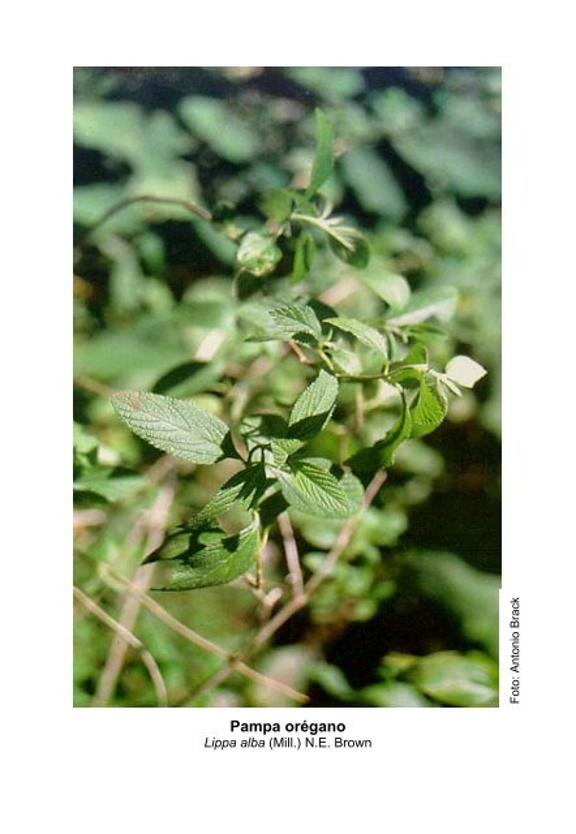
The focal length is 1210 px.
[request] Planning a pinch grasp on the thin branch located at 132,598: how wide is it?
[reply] It measures about 0.2 inches.
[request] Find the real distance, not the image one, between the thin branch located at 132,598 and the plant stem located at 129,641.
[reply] ~0.7 inches
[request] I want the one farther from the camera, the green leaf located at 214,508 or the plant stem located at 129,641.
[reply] The plant stem.
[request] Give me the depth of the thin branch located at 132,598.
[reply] Somewhere near 20.6 inches.
